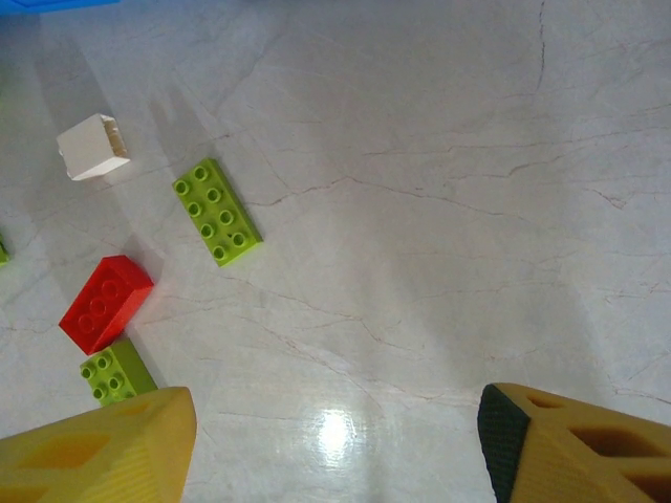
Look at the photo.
In relation to the green brick near <226, 230>, is the cream cube near <91, 147> right or left in the image? Format: JSON
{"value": "left"}
Considering only the image's vertical axis, to reach the cream cube near <91, 147>, which way does the green brick near <226, 230> need to move? Format: JSON
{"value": "up"}
is the green brick near <226, 230> less than 1cm across
Format: JSON
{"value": false}
Please say whether the cream cube near <91, 147> is narrow enough for gripper fingers that open to 3cm. Format: JSON
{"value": false}
